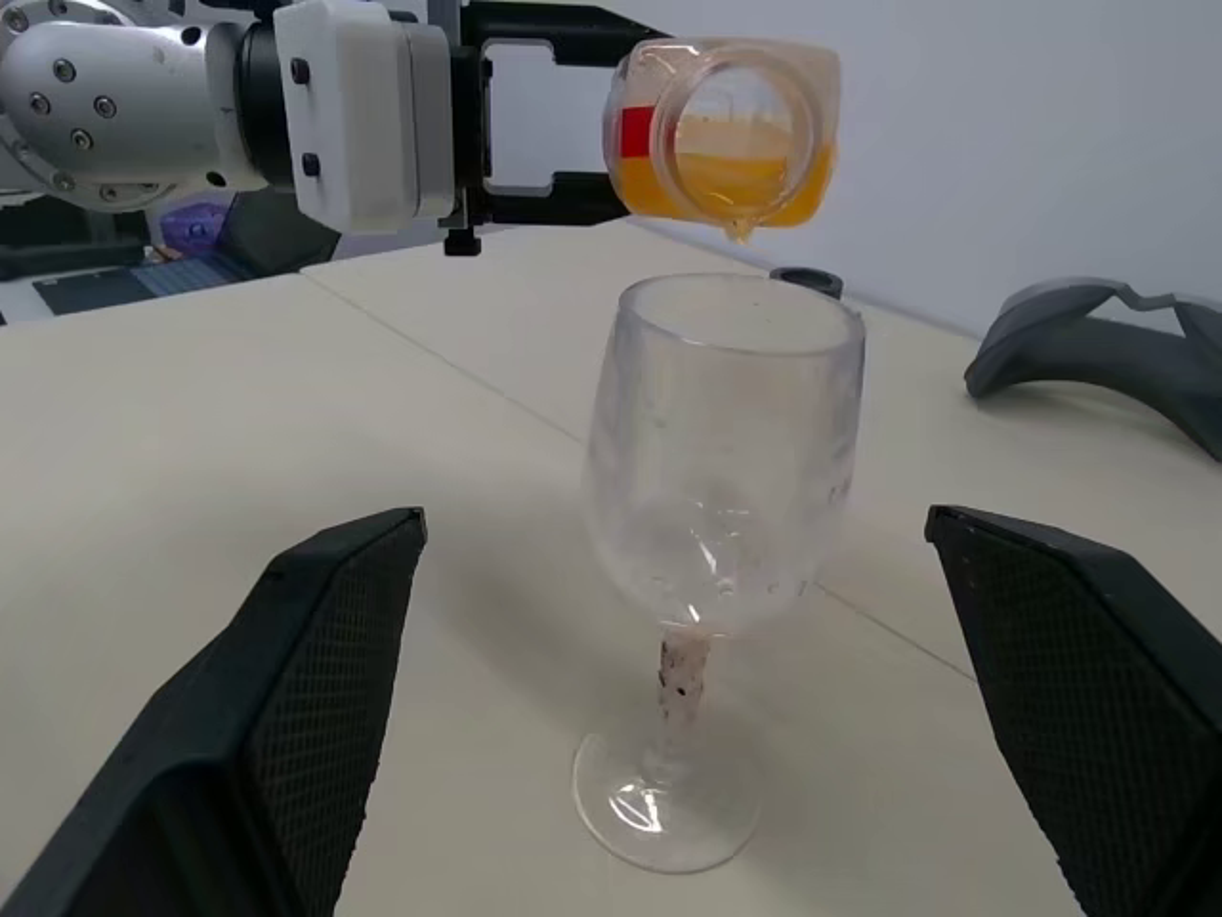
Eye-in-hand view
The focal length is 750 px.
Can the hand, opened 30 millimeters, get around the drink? No.
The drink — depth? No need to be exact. 172 millimeters.
